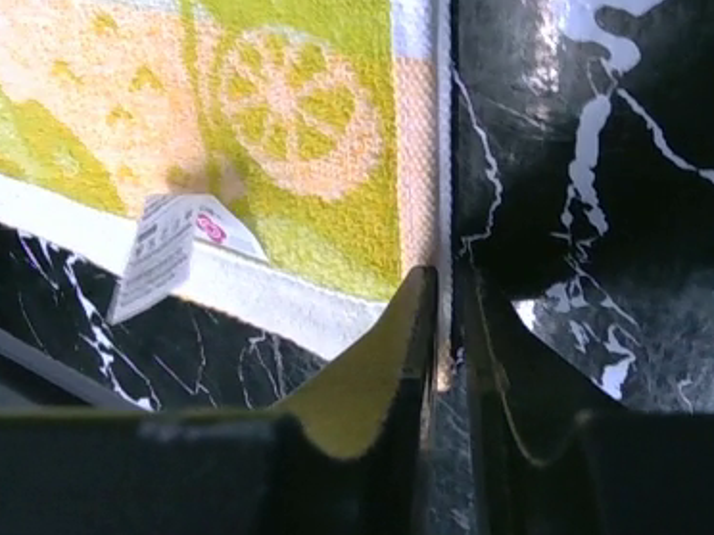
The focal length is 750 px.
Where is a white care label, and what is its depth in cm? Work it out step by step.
Position in the image: (175, 219)
Edge pixels: (149, 200), (184, 281)
Size in pixels = √((184 - 149)² + (281 - 200)²) = 88 px
Physical size ≈ 2.0 cm
Distance = focal length · physical size / size in pixels = 750 · 2.0 / 88 = 17.0 cm
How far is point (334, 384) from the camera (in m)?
0.089
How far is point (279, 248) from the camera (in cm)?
16.7
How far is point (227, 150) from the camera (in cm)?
15.9
